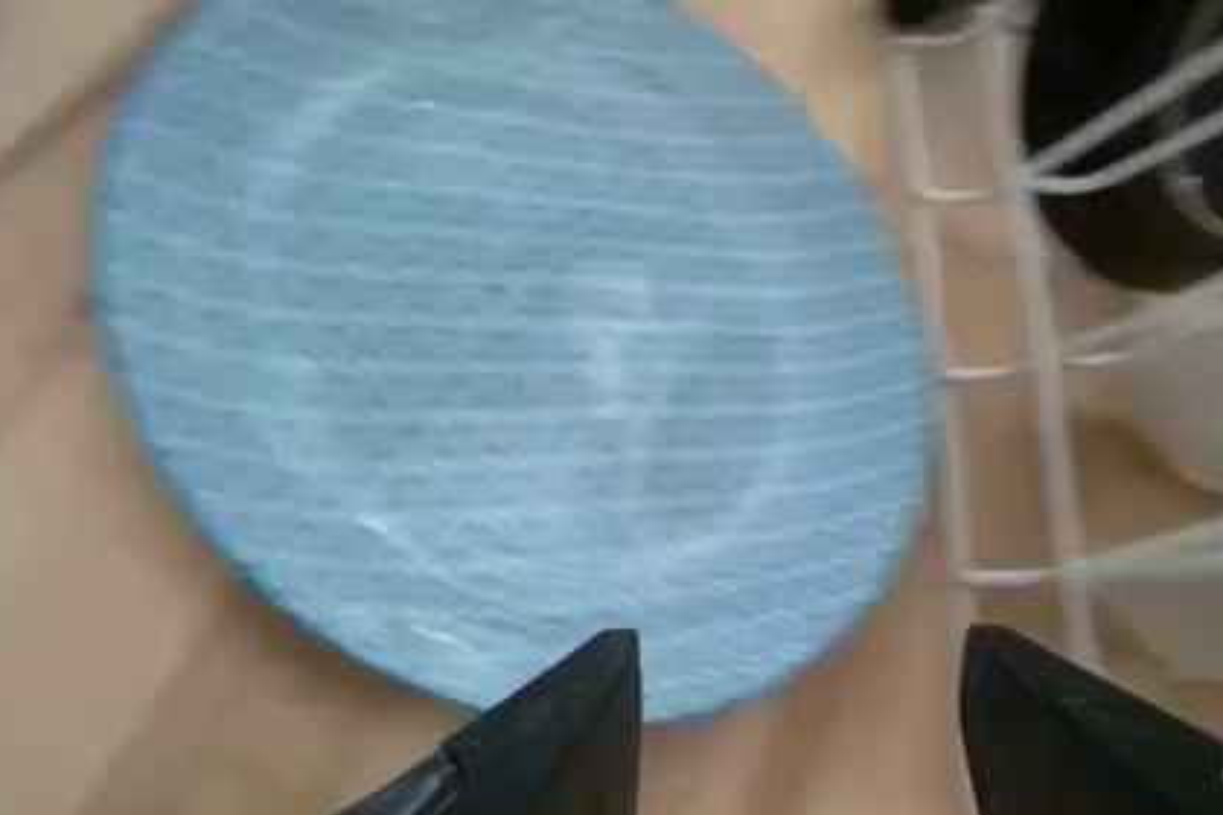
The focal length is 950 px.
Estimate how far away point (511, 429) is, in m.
0.23
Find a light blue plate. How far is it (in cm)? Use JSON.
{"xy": [516, 333], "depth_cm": 24.3}
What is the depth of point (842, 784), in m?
0.26
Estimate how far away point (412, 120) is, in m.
0.25
